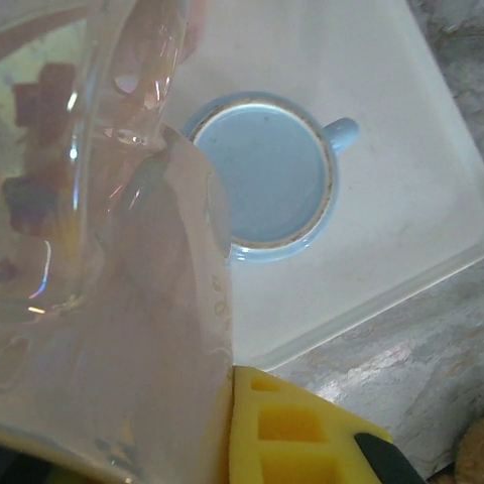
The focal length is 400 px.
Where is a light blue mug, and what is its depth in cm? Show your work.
Location: (270, 176)
Edges: (234, 248), (282, 96)
Size in pixels = sqrt((282 - 234)^2 + (248 - 96)^2) = 159 px
Physical size ≈ 9.6 cm
Distance = focal length * physical size / size in pixels = 400 * 9.6 / 159 = 24.2 cm
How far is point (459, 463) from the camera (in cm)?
30.4
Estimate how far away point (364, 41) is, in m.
0.339
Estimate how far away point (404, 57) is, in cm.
34.1
